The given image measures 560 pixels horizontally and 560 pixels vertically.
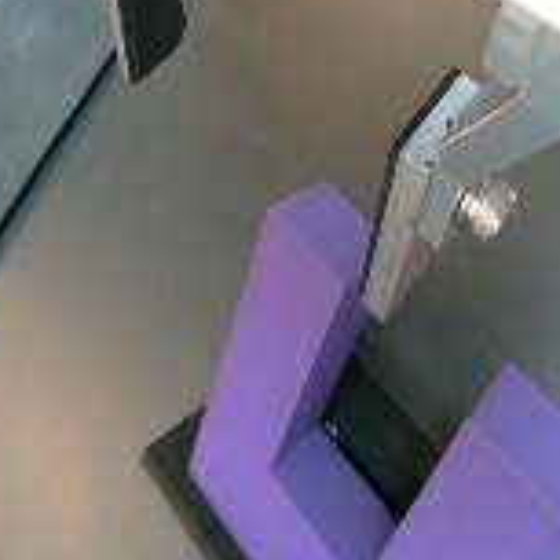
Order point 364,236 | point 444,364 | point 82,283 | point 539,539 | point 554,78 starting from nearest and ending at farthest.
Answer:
point 554,78 < point 539,539 < point 364,236 < point 444,364 < point 82,283

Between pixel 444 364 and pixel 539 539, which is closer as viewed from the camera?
pixel 539 539

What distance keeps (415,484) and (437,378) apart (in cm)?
4.0

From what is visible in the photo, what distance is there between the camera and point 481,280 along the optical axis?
245mm

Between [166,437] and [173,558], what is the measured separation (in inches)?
1.94

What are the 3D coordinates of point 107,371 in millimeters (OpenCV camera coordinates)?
(-87, 35, 282)

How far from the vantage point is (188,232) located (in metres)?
0.285

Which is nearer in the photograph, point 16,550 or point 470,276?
point 470,276

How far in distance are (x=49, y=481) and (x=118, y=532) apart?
0.146 ft

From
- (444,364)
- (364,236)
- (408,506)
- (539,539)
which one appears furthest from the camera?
(444,364)

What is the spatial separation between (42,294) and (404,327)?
0.622 ft

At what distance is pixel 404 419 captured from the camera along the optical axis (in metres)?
0.200

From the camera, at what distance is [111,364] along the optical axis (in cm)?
28.2

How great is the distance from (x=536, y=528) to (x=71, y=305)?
0.762 ft

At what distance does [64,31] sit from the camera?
0.986 ft

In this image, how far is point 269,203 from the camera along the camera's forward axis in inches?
10.90

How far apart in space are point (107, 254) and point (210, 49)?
99 millimetres

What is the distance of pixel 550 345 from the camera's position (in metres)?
0.234

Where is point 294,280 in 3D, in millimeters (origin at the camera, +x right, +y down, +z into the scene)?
(4, 0, 172)

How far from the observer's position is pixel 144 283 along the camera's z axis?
28.6cm

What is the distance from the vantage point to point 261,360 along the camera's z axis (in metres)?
0.189

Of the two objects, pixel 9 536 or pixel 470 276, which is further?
pixel 9 536

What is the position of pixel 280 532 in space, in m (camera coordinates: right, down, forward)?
(0.000, 0.066, 0.202)
